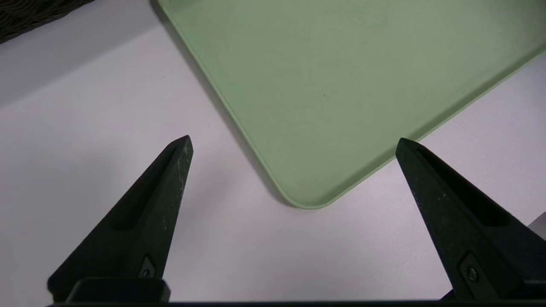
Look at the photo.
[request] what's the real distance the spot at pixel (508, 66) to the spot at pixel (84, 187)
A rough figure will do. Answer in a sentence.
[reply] Between the spot at pixel (508, 66) and the spot at pixel (84, 187), the distance is 0.45 metres.
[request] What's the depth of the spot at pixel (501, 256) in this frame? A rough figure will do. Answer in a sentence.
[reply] The spot at pixel (501, 256) appears at a camera distance of 0.07 metres.
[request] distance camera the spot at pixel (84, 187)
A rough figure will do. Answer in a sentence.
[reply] The spot at pixel (84, 187) appears at a camera distance of 0.23 metres.
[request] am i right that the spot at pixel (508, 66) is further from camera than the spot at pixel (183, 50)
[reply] Yes.
